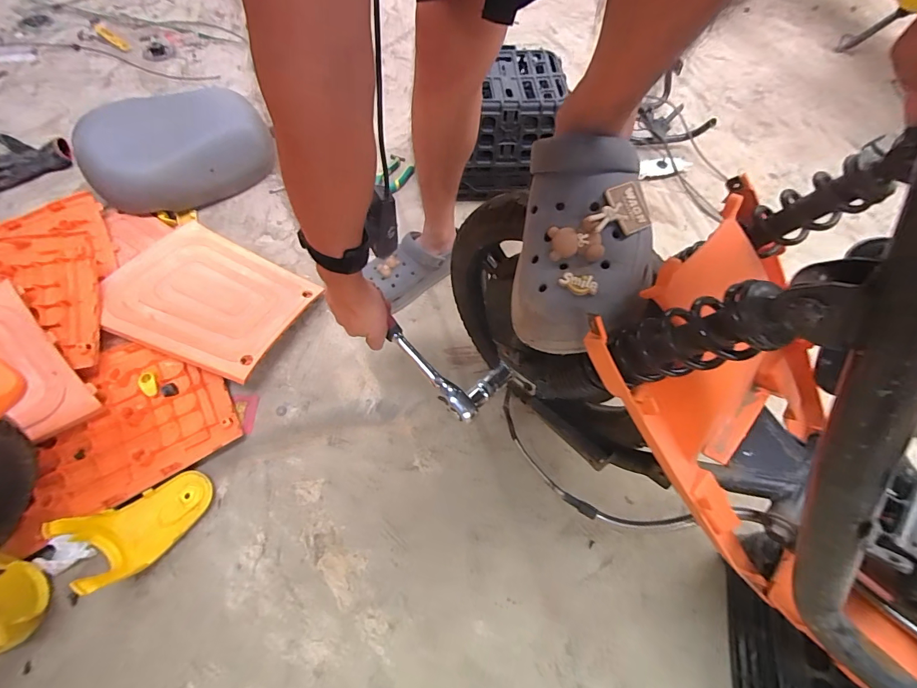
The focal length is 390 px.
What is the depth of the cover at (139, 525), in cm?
53.3
